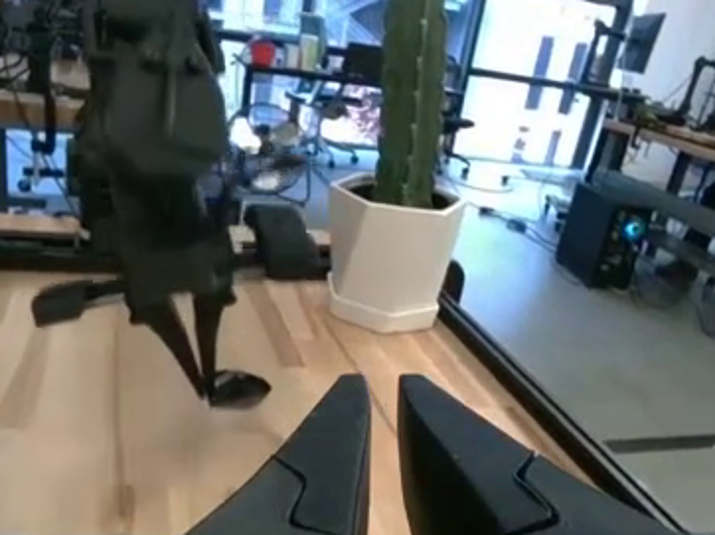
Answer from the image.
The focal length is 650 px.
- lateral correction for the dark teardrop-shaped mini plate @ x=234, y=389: left
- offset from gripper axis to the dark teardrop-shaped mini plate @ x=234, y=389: left 8.9 cm and down 18.8 cm
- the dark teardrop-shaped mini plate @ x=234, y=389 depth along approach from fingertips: 35.2 cm
